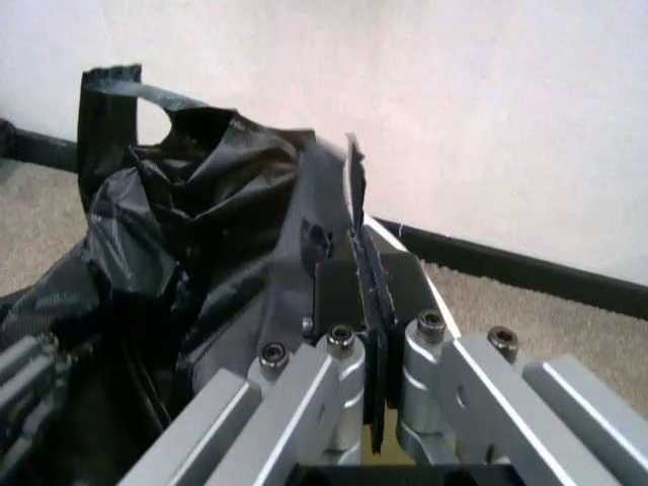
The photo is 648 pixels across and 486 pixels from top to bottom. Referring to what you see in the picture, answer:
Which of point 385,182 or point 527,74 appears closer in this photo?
point 527,74

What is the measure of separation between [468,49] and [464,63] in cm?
1.3

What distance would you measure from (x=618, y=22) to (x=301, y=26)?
33.1 cm

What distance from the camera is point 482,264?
0.548 metres

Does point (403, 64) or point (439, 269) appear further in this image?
point (439, 269)

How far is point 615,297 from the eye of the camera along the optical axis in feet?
1.738

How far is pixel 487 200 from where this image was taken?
48.0cm

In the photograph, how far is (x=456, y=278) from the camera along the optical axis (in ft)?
1.821

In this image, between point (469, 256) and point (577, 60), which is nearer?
point (577, 60)

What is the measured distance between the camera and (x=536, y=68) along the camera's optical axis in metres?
0.366

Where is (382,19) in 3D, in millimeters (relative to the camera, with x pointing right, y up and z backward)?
(69, 193, -373)

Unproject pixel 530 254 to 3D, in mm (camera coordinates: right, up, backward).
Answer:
(333, -11, -521)

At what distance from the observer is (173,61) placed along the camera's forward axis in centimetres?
45.0

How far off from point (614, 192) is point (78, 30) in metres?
0.746

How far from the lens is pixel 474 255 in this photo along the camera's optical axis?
21.30 inches

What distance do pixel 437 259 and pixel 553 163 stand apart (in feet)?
0.644

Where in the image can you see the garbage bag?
[214,252]

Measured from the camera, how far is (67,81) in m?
0.503
